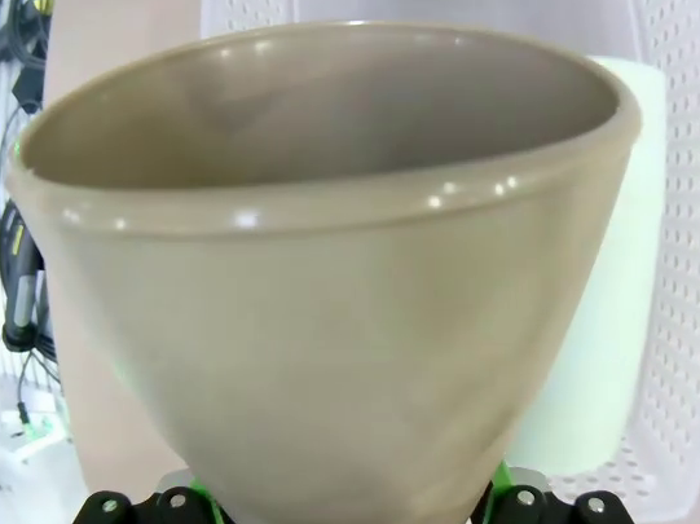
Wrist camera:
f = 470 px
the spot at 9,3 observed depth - 17.0 inches
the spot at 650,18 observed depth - 7.2 inches
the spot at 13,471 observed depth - 16.7 inches
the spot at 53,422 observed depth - 20.2 inches
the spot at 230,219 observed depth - 1.6 inches
